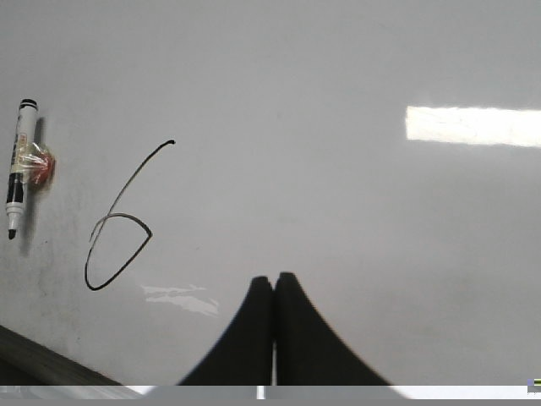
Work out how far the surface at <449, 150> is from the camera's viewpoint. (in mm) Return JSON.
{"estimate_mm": 234}
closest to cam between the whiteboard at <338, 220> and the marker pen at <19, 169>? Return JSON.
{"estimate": "whiteboard"}
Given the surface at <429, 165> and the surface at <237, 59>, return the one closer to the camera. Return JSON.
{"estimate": "surface at <429, 165>"}
